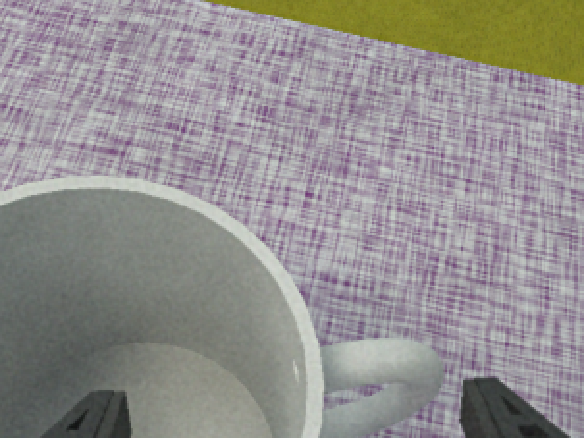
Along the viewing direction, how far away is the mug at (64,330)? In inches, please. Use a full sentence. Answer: The mug at (64,330) lies at roughly 8.1 inches from the camera.
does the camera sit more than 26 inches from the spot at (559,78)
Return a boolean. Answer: True
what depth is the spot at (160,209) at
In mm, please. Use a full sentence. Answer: The z-distance from the camera to the spot at (160,209) is 156 millimetres.
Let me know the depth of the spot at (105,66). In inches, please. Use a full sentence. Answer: Measured from the camera, the spot at (105,66) is 11.5 inches away.
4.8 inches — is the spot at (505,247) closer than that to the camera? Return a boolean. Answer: False
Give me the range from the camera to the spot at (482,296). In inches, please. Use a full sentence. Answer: The spot at (482,296) appears at a camera distance of 10.0 inches.
